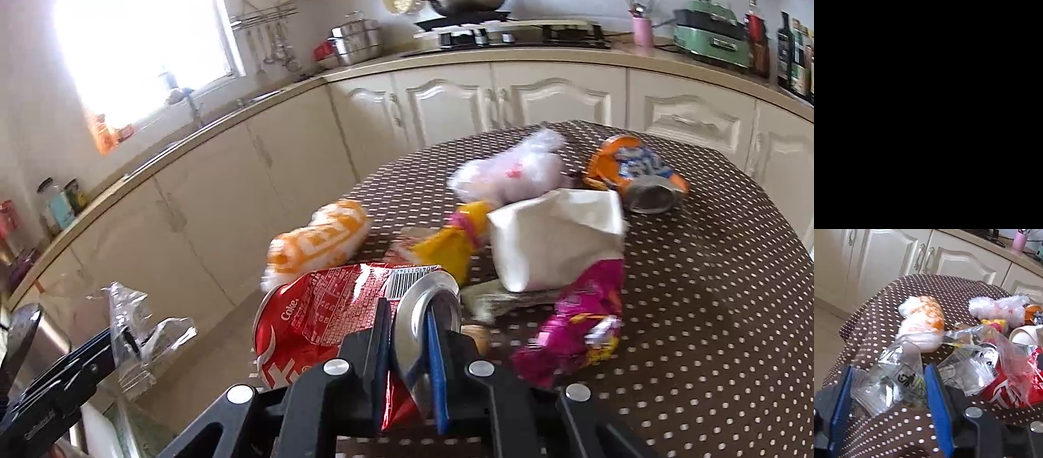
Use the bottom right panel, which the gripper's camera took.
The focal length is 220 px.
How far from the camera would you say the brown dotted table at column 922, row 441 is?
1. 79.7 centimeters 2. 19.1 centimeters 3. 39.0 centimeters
2.
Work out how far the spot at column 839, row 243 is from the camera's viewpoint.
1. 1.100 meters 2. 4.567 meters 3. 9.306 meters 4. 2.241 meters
1.
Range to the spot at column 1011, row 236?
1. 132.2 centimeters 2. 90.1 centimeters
1.
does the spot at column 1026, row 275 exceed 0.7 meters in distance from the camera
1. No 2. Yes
2.
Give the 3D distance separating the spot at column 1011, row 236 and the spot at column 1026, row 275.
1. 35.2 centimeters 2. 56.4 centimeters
2.
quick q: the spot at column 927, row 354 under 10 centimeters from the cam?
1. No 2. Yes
1.
